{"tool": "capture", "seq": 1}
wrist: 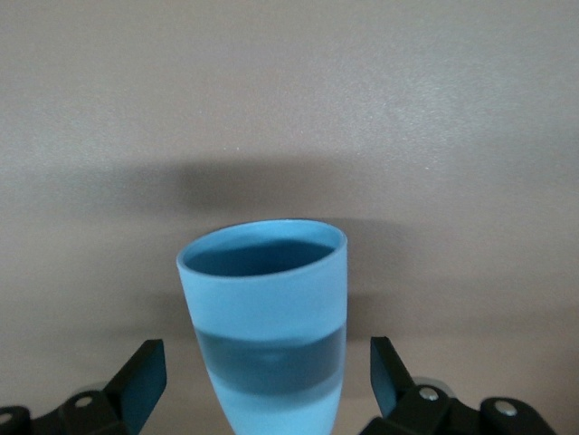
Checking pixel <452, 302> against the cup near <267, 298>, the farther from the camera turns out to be pixel <452, 302>.
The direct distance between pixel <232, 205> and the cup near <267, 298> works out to 7.1 centimeters.
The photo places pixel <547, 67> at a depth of 16.4 centimeters.
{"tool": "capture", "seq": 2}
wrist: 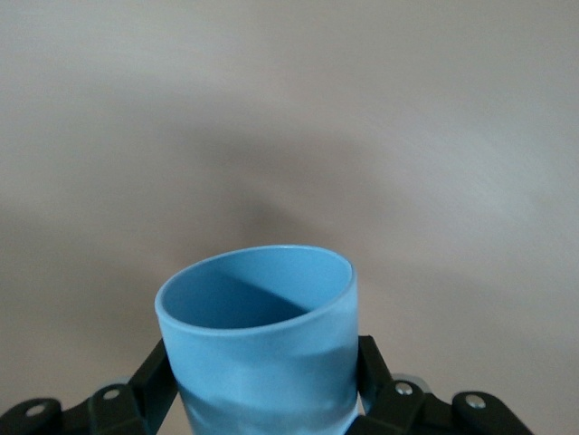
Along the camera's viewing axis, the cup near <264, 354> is 10.3 centimeters out.
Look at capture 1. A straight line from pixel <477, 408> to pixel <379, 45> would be 20.7 centimeters long.
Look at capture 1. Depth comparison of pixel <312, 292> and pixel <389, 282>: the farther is pixel <389, 282>.
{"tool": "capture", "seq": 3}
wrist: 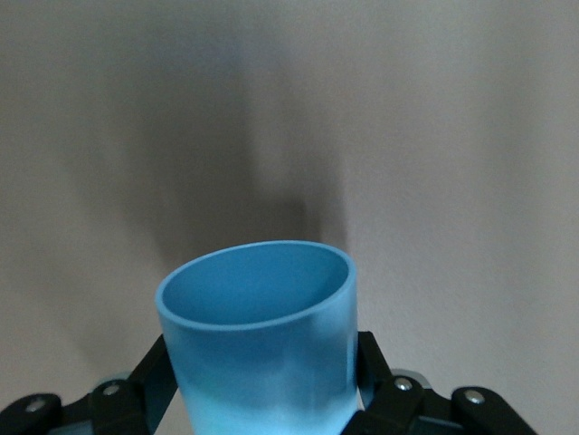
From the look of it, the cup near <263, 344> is 10.4 centimeters from the camera.
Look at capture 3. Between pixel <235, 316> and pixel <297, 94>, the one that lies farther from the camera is pixel <297, 94>.
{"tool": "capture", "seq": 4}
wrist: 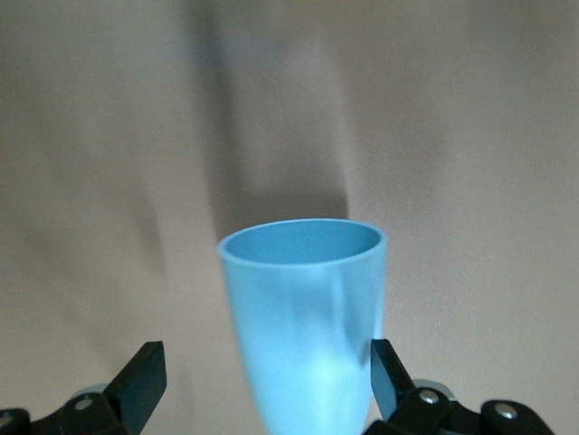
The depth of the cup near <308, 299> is 14.2 centimeters.
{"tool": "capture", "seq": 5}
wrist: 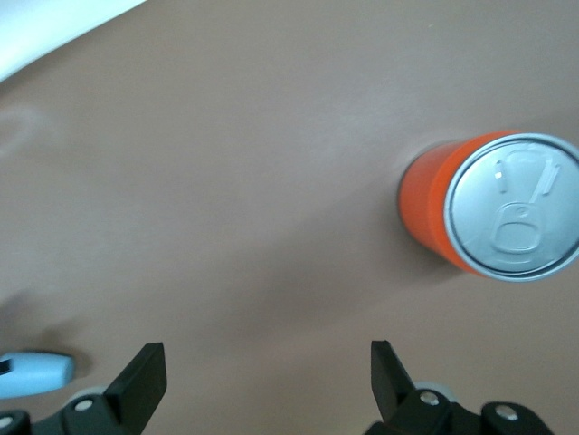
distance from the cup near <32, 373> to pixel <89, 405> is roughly 70.8 centimeters
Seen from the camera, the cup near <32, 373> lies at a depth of 63.3 centimeters.
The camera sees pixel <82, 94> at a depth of 61.2 centimeters.
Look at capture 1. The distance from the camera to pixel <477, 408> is 20.1 centimeters.
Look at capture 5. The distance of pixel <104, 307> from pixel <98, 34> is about 48.9 centimeters.
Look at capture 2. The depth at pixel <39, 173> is 32.7 centimeters.
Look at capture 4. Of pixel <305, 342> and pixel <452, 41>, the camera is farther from pixel <452, 41>.
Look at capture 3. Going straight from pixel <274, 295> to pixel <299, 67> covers 12.4 centimeters.
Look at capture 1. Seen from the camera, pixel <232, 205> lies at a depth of 18.7 centimeters.
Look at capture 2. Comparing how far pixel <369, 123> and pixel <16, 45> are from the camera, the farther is pixel <16, 45>.
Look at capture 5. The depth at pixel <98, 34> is 59.6 centimeters.
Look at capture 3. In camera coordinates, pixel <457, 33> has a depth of 19.4 centimeters.
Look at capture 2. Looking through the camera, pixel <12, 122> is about 32.3 centimeters away.
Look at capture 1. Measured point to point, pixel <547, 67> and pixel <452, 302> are 12.5 centimeters apart.
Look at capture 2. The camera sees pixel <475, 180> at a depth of 25.4 centimeters.
